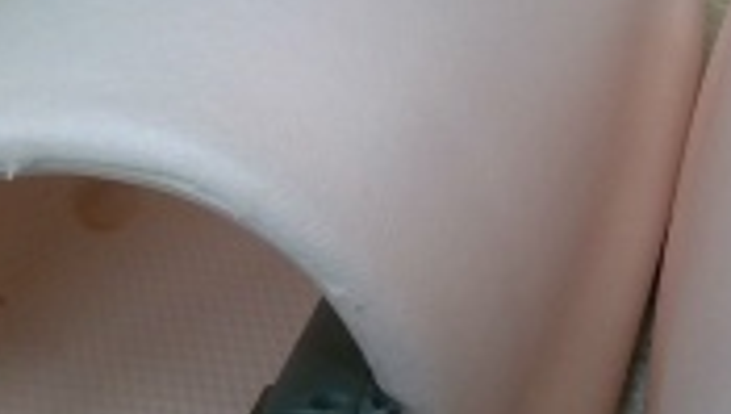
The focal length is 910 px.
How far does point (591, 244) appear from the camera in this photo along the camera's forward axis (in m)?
0.10

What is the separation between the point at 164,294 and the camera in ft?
0.50

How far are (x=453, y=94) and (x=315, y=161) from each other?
18mm

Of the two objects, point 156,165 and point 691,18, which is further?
point 691,18

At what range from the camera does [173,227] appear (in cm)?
15.7

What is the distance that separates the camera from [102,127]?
73 millimetres

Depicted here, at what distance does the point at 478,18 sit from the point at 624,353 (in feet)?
0.15

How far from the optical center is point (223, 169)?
0.228 ft

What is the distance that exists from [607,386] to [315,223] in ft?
0.17

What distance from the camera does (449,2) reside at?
92 mm

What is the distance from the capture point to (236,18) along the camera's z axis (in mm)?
85

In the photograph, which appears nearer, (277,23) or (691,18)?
(277,23)

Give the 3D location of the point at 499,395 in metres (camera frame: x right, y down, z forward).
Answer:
(0.013, 0.018, 0.083)

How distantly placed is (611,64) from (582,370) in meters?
0.04

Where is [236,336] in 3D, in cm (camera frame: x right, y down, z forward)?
(-2.0, 2.1, 15.0)

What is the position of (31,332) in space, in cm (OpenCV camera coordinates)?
(-5.0, 2.0, 14.8)

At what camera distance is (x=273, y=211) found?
70 mm

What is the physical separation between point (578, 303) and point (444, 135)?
2.8cm

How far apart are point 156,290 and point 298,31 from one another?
0.08 m

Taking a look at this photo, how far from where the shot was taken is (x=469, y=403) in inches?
3.11
